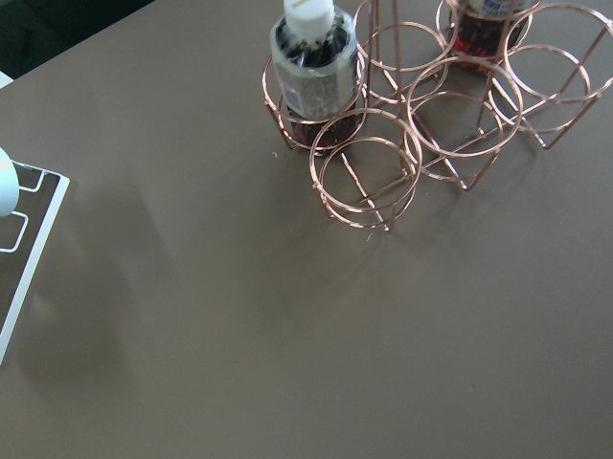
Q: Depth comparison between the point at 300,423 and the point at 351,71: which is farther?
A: point at 300,423
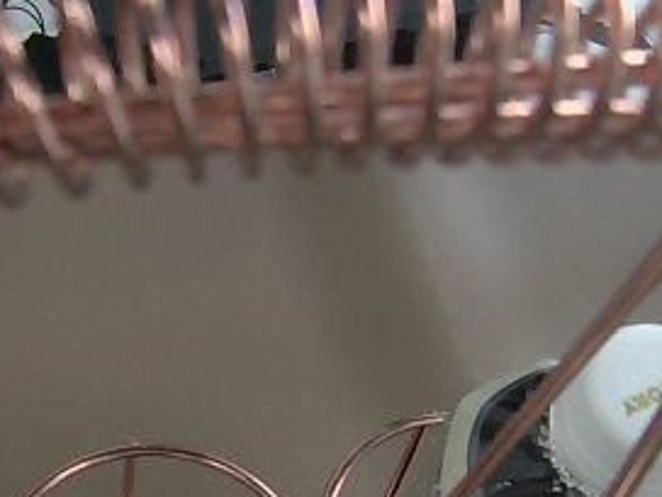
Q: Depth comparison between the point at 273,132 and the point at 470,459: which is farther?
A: point at 470,459
